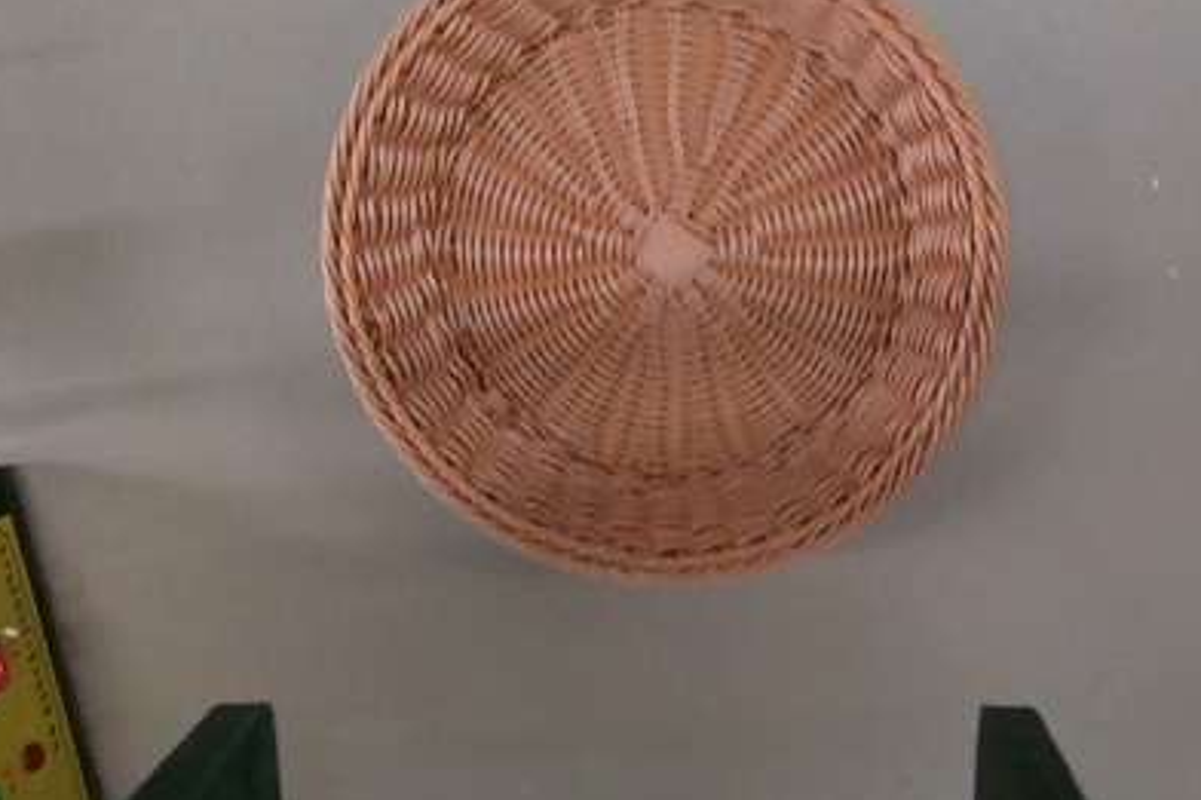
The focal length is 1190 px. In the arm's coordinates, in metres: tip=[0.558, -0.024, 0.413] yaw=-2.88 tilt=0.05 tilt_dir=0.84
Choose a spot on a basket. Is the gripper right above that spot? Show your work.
Basket: at (666, 222)
Spot straight below the gripper: (727, 293)
Error right in the picture ≈ -0.027 m
Error up in the picture ≈ 0.033 m
Picture right, in the arm's axes = (cos(yaw), sin(yaw)) = (cos(-2.88), sin(-2.88)) = (-0.966, -0.259)
Picture up, in the arm's axes = (-sin(yaw), cos(yaw)) = (0.259, -0.966)
Move = error right * picture right + error up * picture up = -0.027 * (-0.966, -0.259) + 0.033 * (0.259, -0.966) = (0.035, -0.025) m
Target = tip + move = (0.558, -0.024) + (0.035, -0.025) = (0.593, -0.049) m
Length of the move = sqrt(0.035^2 + (-0.025)^2) = 0.043 m
Lined up (within 0.02 m)? 0.043 >= 0.02, so no
